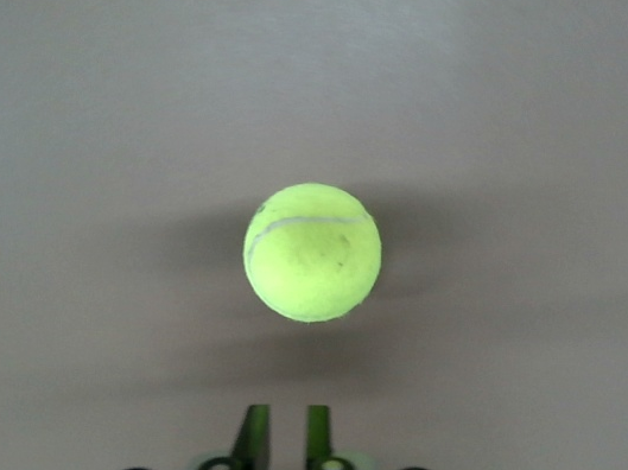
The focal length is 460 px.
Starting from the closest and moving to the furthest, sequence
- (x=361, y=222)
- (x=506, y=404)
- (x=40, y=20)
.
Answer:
(x=361, y=222) < (x=40, y=20) < (x=506, y=404)

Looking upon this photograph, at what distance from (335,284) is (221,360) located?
0.333 feet

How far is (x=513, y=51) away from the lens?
0.699 feet

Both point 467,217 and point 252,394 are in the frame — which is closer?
point 467,217

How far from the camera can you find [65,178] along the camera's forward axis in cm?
23.4

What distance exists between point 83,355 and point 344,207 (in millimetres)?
176

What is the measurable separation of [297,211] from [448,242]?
0.286 ft

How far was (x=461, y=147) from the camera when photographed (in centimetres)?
22.4

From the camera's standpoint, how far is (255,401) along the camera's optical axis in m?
0.260

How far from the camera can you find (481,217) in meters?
0.231

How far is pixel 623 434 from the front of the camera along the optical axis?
10.15 inches

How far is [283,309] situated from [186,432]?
122mm

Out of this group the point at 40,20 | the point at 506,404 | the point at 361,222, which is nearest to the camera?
the point at 361,222

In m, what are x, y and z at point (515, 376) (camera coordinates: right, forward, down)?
(0.113, 0.252, 0.079)

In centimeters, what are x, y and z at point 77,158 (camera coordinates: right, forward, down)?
(-11.8, 23.1, -3.8)

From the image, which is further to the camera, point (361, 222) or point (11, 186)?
point (11, 186)

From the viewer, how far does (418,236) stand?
0.235 m

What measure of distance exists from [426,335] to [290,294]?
9.4 cm

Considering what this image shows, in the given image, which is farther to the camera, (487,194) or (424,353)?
(424,353)

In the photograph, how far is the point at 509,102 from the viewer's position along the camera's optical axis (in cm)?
21.8

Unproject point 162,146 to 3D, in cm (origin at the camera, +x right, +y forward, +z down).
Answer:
(-7.5, 22.8, -4.3)

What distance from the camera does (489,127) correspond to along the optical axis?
0.221 m
